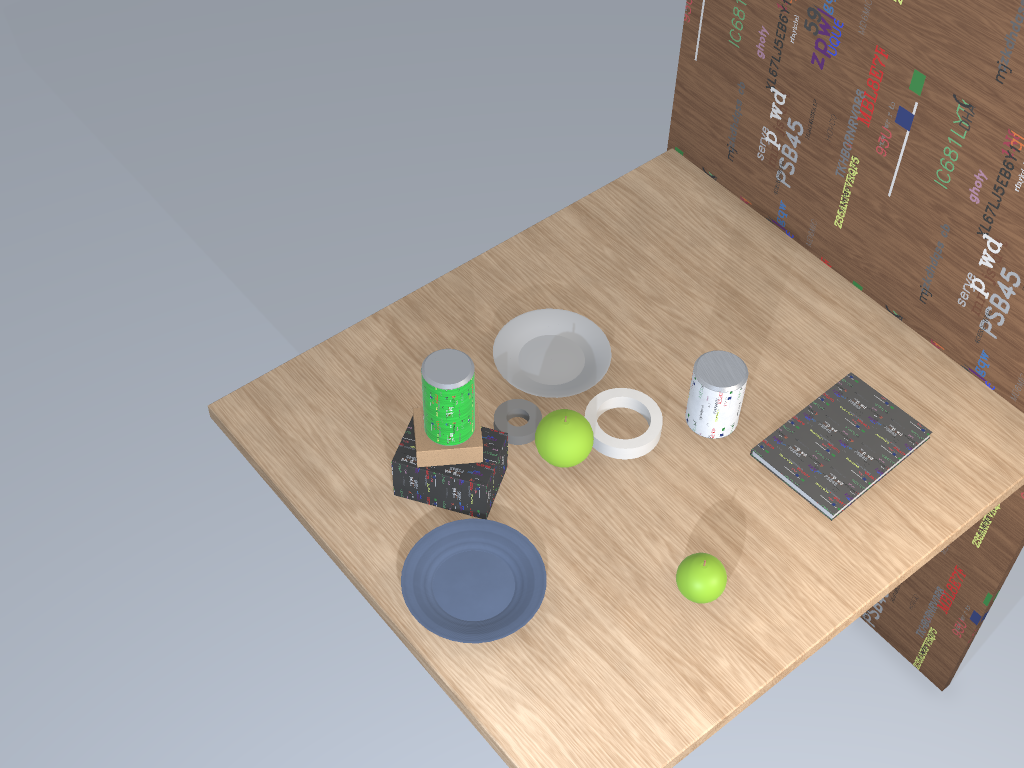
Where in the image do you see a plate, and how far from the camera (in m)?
[473, 581], 1.787 m

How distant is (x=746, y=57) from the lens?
208.6 cm

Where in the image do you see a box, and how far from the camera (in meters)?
[453,480], 1.807 meters

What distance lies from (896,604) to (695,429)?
75.5 centimetres

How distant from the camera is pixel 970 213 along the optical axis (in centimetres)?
188.1

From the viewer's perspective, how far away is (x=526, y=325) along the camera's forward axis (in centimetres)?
206.1

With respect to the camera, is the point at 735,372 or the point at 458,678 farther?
the point at 735,372

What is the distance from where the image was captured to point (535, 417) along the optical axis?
1.94 meters

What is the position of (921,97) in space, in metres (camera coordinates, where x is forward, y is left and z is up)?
(1.850, -0.543, 0.380)

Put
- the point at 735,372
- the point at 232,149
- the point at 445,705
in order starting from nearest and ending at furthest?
the point at 735,372, the point at 445,705, the point at 232,149

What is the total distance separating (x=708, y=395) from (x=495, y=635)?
1.439 ft

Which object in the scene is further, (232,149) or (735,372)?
(232,149)

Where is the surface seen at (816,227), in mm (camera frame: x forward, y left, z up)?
(2148, -469, 241)

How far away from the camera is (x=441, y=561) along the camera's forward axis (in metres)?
1.80

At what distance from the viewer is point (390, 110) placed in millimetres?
3510

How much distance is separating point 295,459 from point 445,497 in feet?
0.74

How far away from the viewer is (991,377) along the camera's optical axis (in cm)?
200.2

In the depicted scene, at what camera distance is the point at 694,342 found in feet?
6.77

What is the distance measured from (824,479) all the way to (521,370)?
0.45 meters
